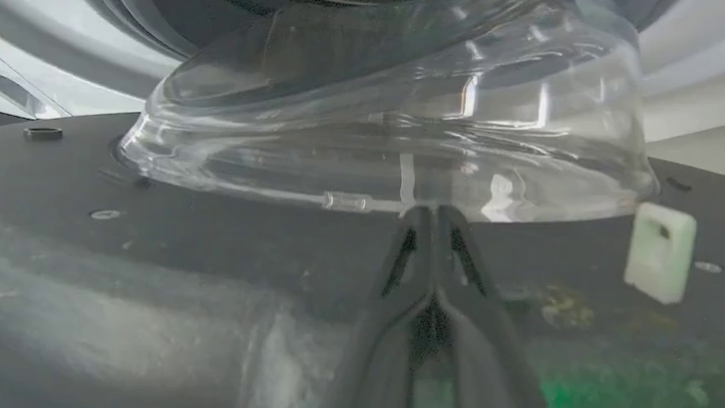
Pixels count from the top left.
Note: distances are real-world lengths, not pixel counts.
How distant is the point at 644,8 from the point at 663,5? 0.011m
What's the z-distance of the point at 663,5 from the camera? 0.257m
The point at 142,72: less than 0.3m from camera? no
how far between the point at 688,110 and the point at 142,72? 0.487m
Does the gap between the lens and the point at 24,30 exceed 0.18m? yes
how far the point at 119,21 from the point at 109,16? 0.006m
